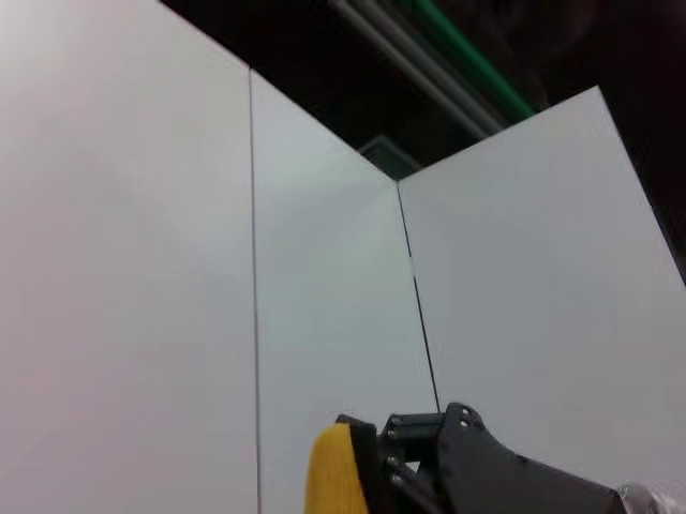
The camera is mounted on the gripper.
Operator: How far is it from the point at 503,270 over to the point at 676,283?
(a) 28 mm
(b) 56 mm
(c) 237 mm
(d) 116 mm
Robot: c
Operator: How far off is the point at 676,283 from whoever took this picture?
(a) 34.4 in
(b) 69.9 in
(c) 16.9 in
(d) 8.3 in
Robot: a
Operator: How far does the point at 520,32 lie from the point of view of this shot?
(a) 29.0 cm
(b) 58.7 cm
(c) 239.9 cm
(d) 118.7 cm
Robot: c
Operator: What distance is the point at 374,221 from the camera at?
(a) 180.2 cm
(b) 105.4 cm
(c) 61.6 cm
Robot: b
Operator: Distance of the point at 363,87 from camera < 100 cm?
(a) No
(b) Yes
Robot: a
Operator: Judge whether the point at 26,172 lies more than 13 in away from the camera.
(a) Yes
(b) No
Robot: a
